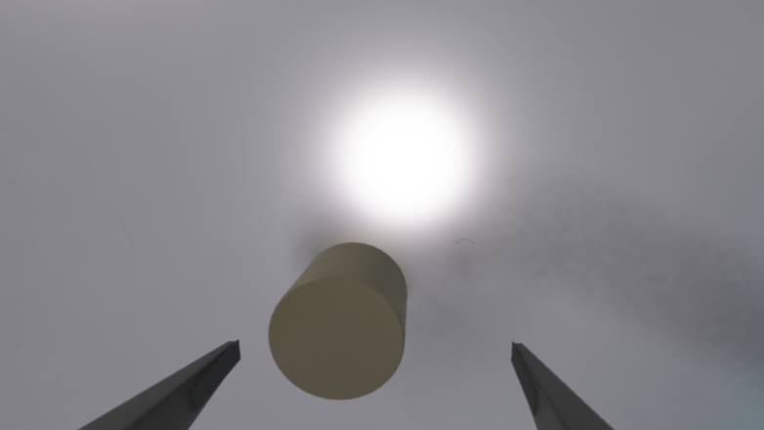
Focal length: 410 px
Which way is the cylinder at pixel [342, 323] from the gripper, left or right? Left
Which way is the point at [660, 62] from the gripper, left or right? Right
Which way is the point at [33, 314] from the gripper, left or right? Left
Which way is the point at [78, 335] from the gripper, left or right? Left
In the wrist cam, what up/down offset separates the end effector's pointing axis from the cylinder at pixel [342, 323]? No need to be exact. Up: 9mm
